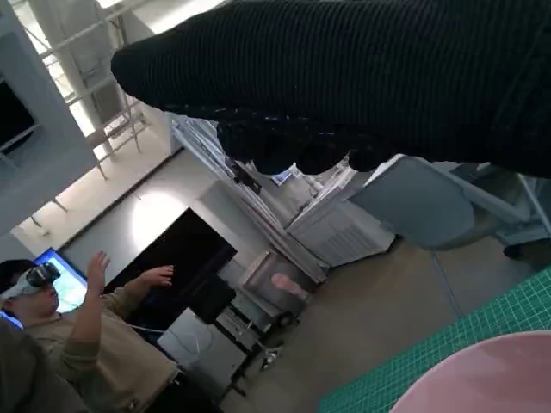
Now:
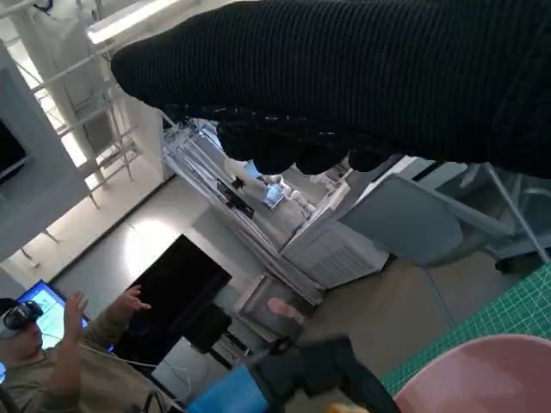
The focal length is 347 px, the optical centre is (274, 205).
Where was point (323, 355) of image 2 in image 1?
moved
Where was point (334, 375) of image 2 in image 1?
moved
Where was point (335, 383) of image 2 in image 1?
moved
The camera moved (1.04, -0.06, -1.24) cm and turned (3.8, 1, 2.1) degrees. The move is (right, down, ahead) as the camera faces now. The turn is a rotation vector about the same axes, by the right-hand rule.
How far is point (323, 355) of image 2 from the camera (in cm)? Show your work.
In image 1: it moved, so can't triangulate
Depth by eye ≈ 25.8 cm
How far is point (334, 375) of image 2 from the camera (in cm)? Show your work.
In image 1: it moved, so can't triangulate
Depth by eye ≈ 25.2 cm
